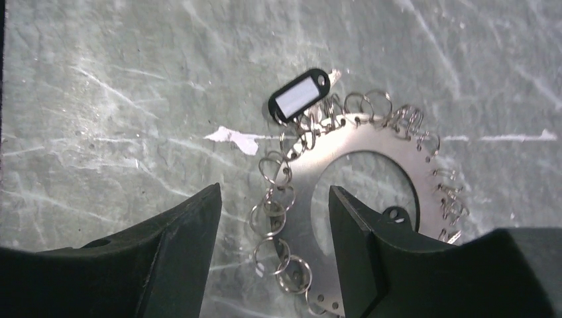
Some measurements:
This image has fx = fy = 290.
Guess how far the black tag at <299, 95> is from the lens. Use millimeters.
about 191 millimeters

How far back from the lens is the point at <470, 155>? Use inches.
about 9.5 inches

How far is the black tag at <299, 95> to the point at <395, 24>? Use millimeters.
about 110 millimeters

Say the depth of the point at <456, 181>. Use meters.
about 0.235 meters

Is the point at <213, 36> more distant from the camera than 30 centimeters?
no

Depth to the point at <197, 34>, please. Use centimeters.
about 18.2 centimeters

